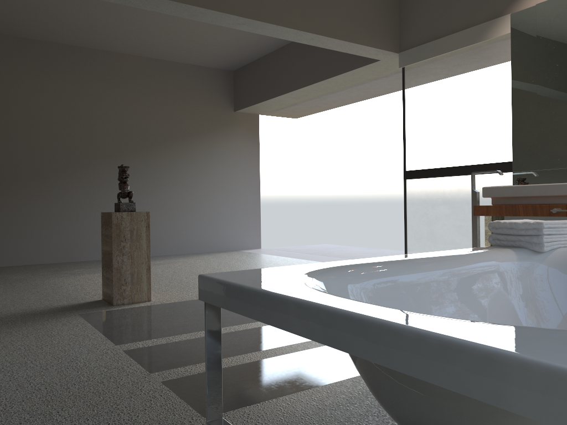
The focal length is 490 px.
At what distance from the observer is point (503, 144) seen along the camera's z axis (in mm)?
6617

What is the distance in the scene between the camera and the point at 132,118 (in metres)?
7.25

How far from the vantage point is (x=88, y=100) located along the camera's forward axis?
6.91 meters

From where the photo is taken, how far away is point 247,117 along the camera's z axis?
27.4 feet

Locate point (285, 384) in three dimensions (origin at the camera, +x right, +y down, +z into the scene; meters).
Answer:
(0.01, 0.72, 1.99)

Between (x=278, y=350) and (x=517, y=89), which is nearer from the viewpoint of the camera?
(x=278, y=350)

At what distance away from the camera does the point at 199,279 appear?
159 cm

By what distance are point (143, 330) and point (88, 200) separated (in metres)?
4.50

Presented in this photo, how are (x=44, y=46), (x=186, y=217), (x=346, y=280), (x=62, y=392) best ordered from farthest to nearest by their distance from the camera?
(x=186, y=217) → (x=44, y=46) → (x=62, y=392) → (x=346, y=280)

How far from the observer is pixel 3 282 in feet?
16.2

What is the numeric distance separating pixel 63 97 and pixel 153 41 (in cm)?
145

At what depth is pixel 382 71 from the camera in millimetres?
5849

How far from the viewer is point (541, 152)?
12.8 ft

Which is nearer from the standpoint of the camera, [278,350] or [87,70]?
[278,350]

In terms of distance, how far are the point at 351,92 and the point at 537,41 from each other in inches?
125

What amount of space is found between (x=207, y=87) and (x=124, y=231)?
15.6 feet

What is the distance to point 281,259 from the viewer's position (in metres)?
6.66

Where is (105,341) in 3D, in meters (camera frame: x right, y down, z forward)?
(-0.97, 0.73, 2.68)

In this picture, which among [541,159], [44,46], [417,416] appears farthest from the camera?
[44,46]

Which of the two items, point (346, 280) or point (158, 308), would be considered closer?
point (346, 280)

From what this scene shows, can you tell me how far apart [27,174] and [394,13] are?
499 centimetres

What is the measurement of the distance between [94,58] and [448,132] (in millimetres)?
5272

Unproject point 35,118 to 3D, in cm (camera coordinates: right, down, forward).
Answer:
(-330, -119, 654)
